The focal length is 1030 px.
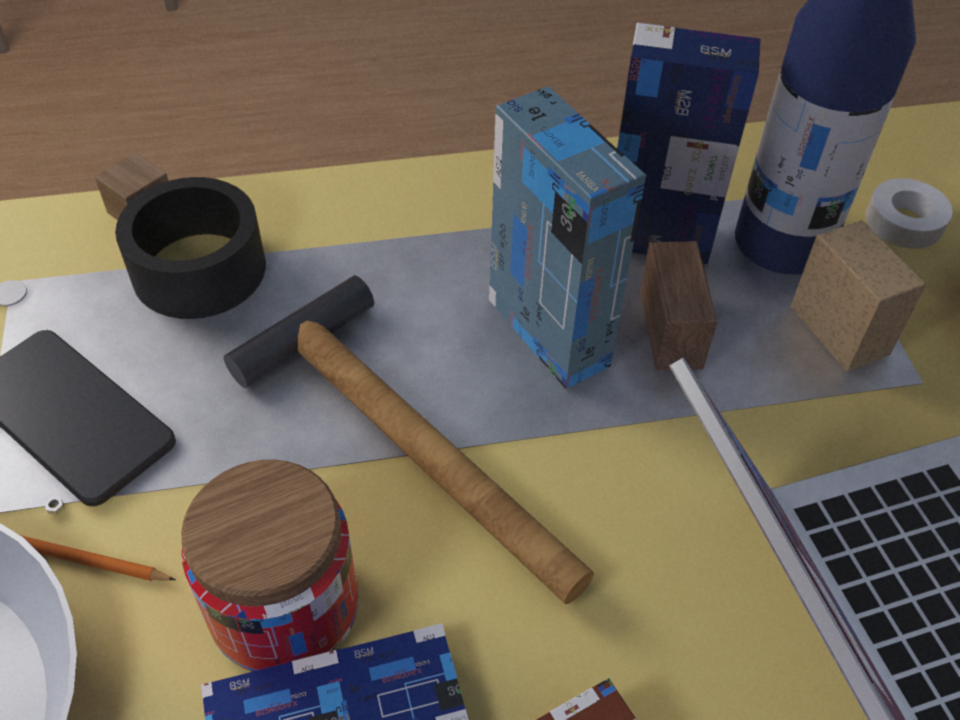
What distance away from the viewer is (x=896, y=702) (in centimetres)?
55.9

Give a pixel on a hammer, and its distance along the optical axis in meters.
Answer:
(407,429), 0.652 meters

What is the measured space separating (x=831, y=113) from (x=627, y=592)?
333mm

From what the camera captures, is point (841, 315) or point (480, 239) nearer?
point (841, 315)

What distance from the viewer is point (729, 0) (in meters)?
2.440

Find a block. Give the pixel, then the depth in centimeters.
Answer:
(677, 304), 68.6 centimeters

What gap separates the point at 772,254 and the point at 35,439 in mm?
531

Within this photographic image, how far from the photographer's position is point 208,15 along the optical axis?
2363mm

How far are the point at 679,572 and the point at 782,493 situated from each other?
0.279 feet

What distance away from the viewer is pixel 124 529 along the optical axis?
0.632 meters

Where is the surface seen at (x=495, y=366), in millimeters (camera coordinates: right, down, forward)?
(11, 5, 717)

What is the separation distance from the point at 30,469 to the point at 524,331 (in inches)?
13.28

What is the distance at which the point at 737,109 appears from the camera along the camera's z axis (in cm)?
67.3

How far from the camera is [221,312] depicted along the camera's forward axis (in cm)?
74.3

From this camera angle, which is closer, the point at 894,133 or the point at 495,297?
the point at 495,297

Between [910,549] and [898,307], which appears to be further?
[898,307]

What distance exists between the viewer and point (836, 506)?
2.086 feet

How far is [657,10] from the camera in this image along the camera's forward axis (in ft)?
7.900

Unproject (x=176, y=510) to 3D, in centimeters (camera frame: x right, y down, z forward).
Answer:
(-18.9, 9.4, 64.1)
